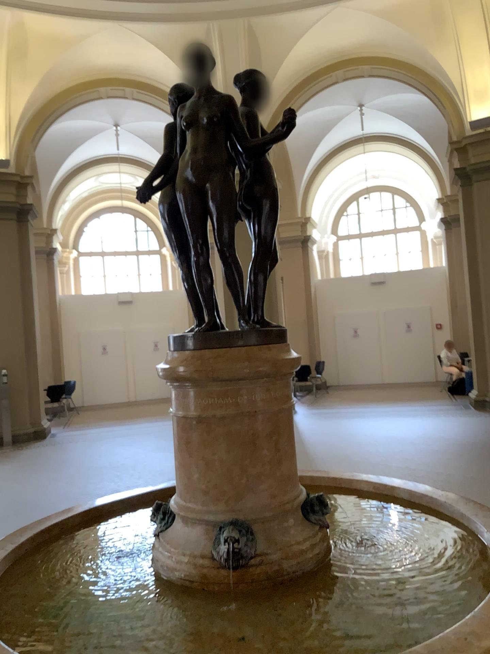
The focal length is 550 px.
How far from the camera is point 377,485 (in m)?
2.57

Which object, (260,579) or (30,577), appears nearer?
(260,579)

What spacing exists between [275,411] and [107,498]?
1.22 meters

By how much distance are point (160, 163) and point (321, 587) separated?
158 cm

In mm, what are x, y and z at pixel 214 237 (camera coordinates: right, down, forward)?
(-107, -296, 1849)

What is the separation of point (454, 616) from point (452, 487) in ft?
7.70

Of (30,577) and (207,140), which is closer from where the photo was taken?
(207,140)

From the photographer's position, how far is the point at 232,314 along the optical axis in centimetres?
192

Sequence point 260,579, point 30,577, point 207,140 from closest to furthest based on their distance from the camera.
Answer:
point 260,579
point 207,140
point 30,577

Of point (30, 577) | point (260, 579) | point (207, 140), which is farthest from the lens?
point (30, 577)

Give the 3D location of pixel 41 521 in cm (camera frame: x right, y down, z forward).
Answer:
(-87, 83, 233)

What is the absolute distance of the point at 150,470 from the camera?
483cm

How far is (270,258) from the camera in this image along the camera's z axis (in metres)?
2.09

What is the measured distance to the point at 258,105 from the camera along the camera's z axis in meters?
2.09

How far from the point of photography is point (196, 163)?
1.84 meters

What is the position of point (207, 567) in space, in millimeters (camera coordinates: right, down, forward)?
(-124, 765, 1730)

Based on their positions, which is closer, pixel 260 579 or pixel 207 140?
pixel 260 579

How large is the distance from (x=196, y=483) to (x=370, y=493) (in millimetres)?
1069

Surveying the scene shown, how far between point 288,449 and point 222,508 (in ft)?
1.00

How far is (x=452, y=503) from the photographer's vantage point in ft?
7.25

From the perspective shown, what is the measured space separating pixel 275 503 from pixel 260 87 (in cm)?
153

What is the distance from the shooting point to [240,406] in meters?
1.81

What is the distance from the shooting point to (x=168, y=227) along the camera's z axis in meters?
2.13
